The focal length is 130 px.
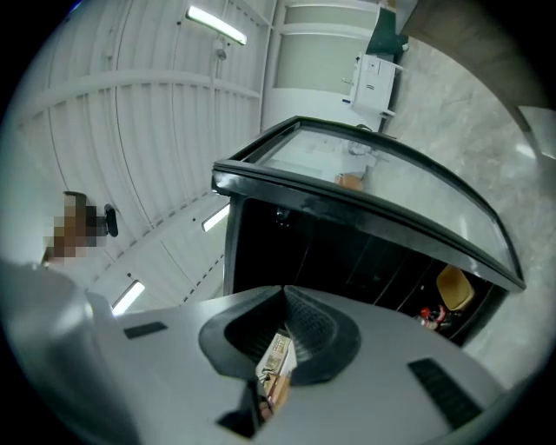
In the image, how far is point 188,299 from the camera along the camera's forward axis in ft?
7.386

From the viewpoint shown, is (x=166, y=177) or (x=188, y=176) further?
(x=188, y=176)

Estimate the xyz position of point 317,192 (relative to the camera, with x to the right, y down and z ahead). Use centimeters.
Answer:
(3.7, -3.2, 13.4)

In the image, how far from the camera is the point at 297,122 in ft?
1.071

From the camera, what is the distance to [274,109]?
2.307 meters

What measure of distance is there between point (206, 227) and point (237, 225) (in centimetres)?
204.6

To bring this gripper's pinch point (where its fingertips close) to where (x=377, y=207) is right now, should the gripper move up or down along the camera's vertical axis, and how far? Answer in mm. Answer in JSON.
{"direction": "up", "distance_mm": 69}

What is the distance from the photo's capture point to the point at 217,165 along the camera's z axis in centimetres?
16.4

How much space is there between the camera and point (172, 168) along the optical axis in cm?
137.9

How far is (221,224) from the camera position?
9.401ft

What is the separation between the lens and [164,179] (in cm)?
133.0

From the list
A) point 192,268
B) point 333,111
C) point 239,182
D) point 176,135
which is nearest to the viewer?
point 239,182

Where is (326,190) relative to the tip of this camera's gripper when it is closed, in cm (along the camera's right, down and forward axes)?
(5.3, -8.6, 2.5)

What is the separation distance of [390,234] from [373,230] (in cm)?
2.2

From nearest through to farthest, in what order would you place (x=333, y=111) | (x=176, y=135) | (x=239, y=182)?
(x=239, y=182) → (x=176, y=135) → (x=333, y=111)

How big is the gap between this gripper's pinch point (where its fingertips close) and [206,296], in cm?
342.4

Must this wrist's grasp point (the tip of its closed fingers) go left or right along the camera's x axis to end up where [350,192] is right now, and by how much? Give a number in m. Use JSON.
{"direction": "right", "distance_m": 0.079}

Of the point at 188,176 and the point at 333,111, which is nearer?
the point at 188,176

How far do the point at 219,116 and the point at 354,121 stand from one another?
7.927 feet

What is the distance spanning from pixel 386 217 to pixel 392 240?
0.034 m

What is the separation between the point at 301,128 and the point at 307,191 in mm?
316

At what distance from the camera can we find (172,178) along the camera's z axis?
1.435 metres

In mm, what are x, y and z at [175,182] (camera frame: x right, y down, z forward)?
(-1505, -558, 1512)

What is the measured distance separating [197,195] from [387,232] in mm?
2446

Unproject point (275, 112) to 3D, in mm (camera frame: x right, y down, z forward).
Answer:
(-149, -2368, 2341)

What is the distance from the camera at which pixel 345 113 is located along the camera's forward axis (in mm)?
1924
